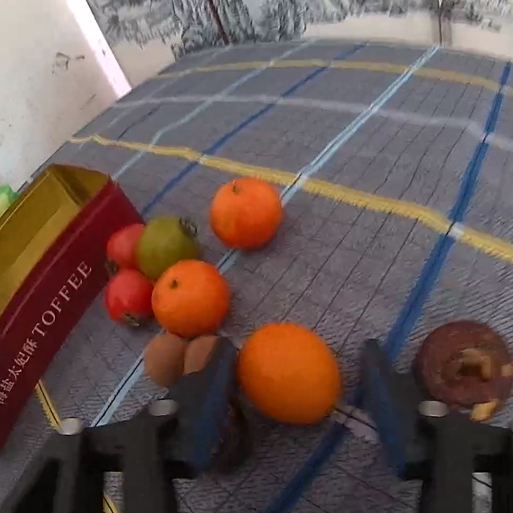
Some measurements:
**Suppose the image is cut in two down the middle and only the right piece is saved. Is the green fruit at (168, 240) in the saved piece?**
no

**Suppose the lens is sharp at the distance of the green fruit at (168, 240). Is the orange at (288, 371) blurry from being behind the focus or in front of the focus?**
in front of the focus

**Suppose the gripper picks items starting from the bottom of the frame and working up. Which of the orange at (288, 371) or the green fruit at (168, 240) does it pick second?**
the green fruit

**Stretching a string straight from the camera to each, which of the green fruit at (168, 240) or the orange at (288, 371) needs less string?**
the orange

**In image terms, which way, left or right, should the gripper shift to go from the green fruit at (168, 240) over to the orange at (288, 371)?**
right

